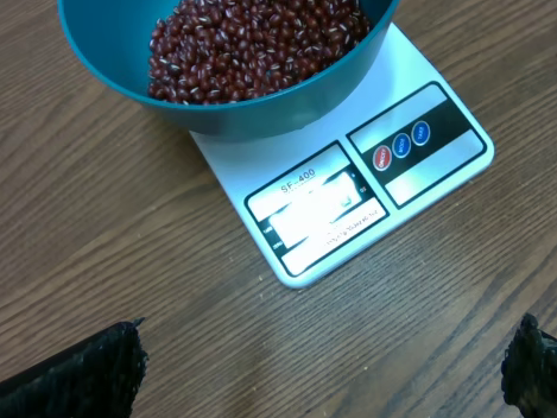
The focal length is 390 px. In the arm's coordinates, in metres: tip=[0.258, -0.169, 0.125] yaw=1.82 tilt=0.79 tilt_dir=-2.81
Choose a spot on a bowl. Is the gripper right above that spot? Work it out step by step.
Bowl: at (229, 107)
Going straight down, the gripper lands at: (348, 344)
Offset right in the picture ≈ -0.043 m
Offset up in the picture ≈ 0.089 m
Picture right, in the arm's axes = (cos(yaw), sin(yaw)) = (cos(1.82), sin(1.82)) = (-0.247, 0.969)
Picture up, in the arm's axes = (-sin(yaw), cos(yaw)) = (-0.969, -0.247)
Move = offset right · picture right + offset up · picture up = -0.043 · (-0.247, 0.969) + 0.089 · (-0.969, -0.247) = (-0.076, -0.064) m
New position = tip + move = (0.258, -0.169) + (-0.076, -0.064) = (0.182, -0.233) m
Distance to move = √((-0.076)² + (-0.064)²) = 0.099 m
Lined up (within 0.02 m)? 0.099 ≥ 0.02, so no
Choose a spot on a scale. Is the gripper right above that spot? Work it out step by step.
Scale: at (342, 196)
Going straight down, the gripper lands at: (348, 344)
Offset right in the picture ≈ -0.003 m
Offset up in the picture ≈ 0.082 m
Picture right, in the arm's axes = (cos(yaw), sin(yaw)) = (cos(1.82), sin(1.82)) = (-0.247, 0.969)
Picture up, in the arm's axes = (-sin(yaw), cos(yaw)) = (-0.969, -0.247)
Move = offset right · picture right + offset up · picture up = -0.003 · (-0.247, 0.969) + 0.082 · (-0.969, -0.247) = (-0.079, -0.023) m
New position = tip + move = (0.258, -0.169) + (-0.079, -0.023) = (0.179, -0.192) m
Distance to move = √((-0.079)² + (-0.023)²) = 0.082 m
Lined up (within 0.02 m)? 0.082 ≥ 0.02, so no
